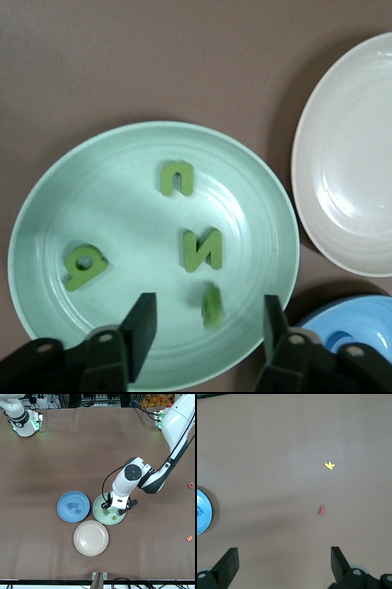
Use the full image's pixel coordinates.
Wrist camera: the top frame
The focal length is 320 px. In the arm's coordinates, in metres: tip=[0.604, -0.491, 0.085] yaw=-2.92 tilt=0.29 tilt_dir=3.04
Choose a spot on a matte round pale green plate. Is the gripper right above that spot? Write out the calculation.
Matte round pale green plate: pixel (40, 221)
Going straight down, the gripper lands at: (187, 264)
Gap right in the picture ~ -0.095 m
Gap up in the picture ~ 0.043 m
Picture right, in the arm's axes = (cos(yaw), sin(yaw)) = (cos(-2.92), sin(-2.92)) = (-0.976, -0.220)
Picture up, in the arm's axes = (-sin(yaw), cos(yaw)) = (0.220, -0.976)
Move = gap right * picture right + gap up * picture up = -0.095 * (-0.976, -0.220) + 0.043 * (0.220, -0.976) = (0.102, -0.021) m
New position = tip + move = (0.604, -0.491) + (0.102, -0.021) = (0.706, -0.512) m
Length of the move = sqrt(0.102**2 + (-0.021)**2) = 0.104 m
Lined up (within 0.02 m)? 0.104 >= 0.02, so no
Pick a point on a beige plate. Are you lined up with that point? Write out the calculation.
Beige plate: pixel (390, 150)
Going straight down, the gripper lands at: (187, 264)
Gap right in the picture ~ 0.184 m
Gap up in the picture ~ 0.080 m
Picture right, in the arm's axes = (cos(yaw), sin(yaw)) = (cos(-2.92), sin(-2.92)) = (-0.976, -0.220)
Picture up, in the arm's axes = (-sin(yaw), cos(yaw)) = (0.220, -0.976)
Move = gap right * picture right + gap up * picture up = 0.184 * (-0.976, -0.220) + 0.080 * (0.220, -0.976) = (-0.162, -0.119) m
New position = tip + move = (0.604, -0.491) + (-0.162, -0.119) = (0.442, -0.610) m
Length of the move = sqrt((-0.162)**2 + (-0.119)**2) = 0.201 m
Lined up (within 0.02 m)? 0.201 >= 0.02, so no
